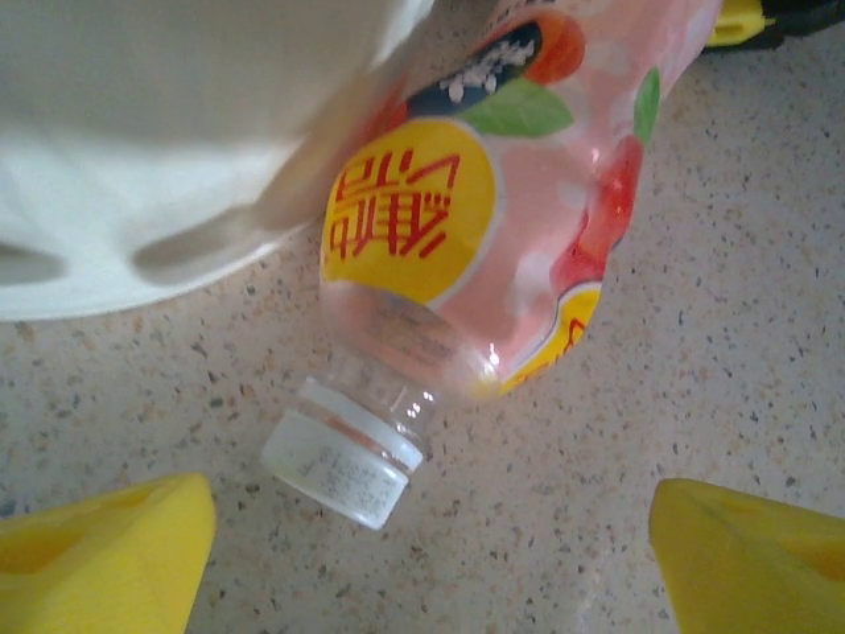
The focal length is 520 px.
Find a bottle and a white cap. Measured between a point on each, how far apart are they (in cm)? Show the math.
Bottle: at (477, 221), depth: about 9.8 cm
White cap: at (309, 455), depth: about 9.7 cm
Difference across the image: about 5.5 cm
Depth difference = 9.8 - 9.7 = 0.1 cm
Straight-line distance = sqrt(difference across the image^2 + depth difference^2) = sqrt(5.5^2 + 0.1^2) = 5.5 cm
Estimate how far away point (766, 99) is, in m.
0.228
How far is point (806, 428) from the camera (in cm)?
17.8
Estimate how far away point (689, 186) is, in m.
0.201
